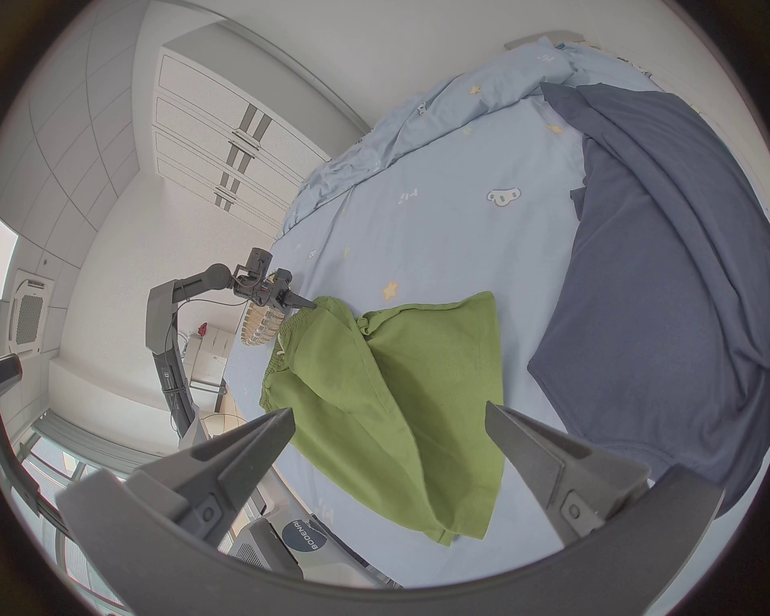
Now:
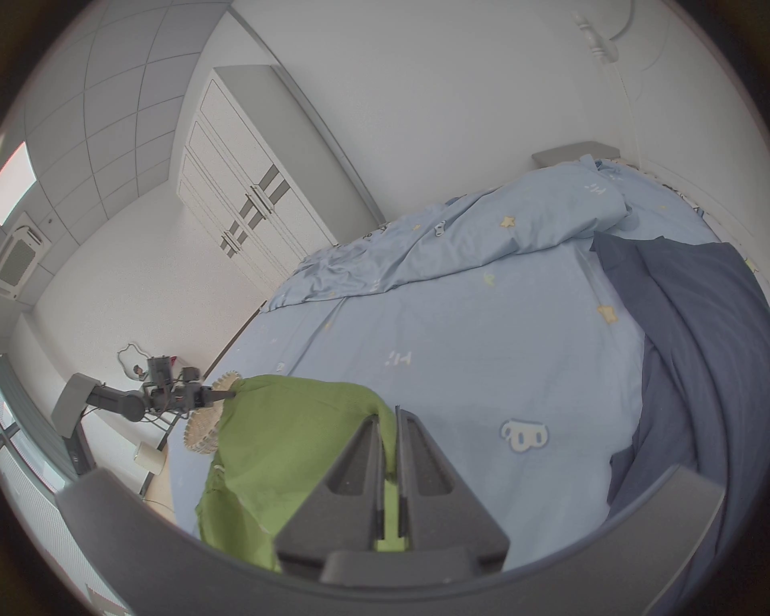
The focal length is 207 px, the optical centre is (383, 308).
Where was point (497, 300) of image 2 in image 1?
[474, 141]
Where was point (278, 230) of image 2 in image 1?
[269, 165]
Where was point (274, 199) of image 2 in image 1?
[258, 136]
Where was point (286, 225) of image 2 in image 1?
[277, 157]
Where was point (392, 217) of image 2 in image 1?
[377, 119]
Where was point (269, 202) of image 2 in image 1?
[254, 140]
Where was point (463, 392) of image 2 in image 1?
[458, 191]
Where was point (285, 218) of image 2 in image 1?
[273, 151]
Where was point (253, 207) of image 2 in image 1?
[239, 151]
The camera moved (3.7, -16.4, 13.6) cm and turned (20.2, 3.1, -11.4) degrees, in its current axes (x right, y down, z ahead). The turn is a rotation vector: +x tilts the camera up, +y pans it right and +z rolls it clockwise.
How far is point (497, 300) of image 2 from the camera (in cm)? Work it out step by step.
Same point in image 1: (474, 141)
Lens distortion: too large to triangulate
Estimated depth ≈ 33.0 cm
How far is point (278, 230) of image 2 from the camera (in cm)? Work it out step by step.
Same point in image 1: (269, 165)
Lens distortion: too large to triangulate
Estimated depth ≈ 137.9 cm
